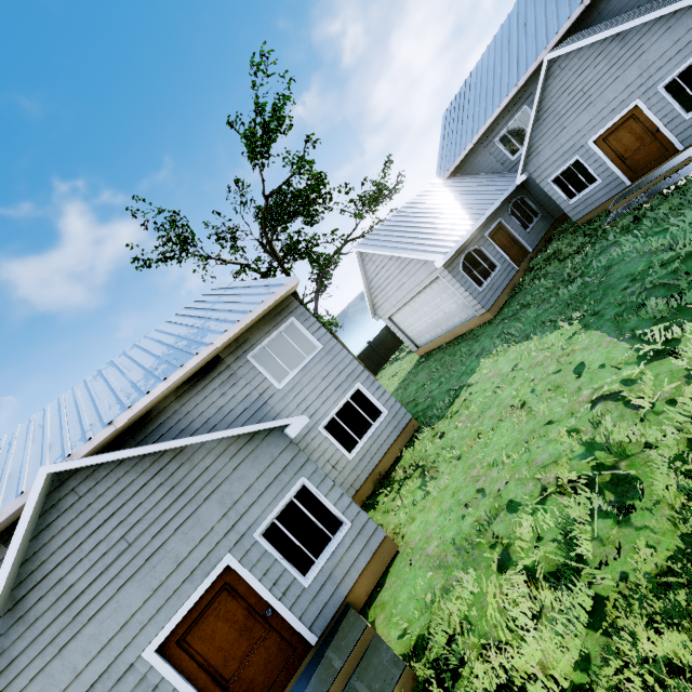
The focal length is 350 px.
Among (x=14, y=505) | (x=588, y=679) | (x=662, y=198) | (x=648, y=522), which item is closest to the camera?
(x=588, y=679)

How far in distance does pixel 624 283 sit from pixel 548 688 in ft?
27.9

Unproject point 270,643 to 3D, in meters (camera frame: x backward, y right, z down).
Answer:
(-5.99, -1.30, 5.16)

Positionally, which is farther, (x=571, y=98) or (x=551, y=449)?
(x=571, y=98)

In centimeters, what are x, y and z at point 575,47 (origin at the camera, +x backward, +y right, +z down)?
(-1117, 742, -965)

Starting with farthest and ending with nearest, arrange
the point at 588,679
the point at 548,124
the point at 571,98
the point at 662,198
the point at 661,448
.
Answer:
the point at 548,124 → the point at 571,98 → the point at 662,198 → the point at 661,448 → the point at 588,679

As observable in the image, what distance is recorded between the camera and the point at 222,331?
978cm

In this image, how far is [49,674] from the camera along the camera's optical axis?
16.3 ft

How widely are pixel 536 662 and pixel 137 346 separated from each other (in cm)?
1422

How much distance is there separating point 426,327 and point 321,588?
44.2ft

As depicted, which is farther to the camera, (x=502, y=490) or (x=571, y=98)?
(x=571, y=98)

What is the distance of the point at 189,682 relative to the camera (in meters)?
5.48

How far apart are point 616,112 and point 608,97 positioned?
59 cm

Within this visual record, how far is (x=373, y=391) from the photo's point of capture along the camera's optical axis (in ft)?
37.1

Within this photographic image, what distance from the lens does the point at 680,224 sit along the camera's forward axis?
344 inches

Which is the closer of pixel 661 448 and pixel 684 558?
pixel 684 558

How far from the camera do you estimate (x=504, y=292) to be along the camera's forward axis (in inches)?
597

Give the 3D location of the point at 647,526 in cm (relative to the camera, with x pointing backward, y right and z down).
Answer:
(-423, 369, 220)

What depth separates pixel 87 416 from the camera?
9320 mm

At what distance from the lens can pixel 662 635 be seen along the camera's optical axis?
10.5 ft

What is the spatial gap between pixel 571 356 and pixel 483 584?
528cm

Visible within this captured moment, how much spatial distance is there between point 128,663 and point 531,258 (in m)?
18.8

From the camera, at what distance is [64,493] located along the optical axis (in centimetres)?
563
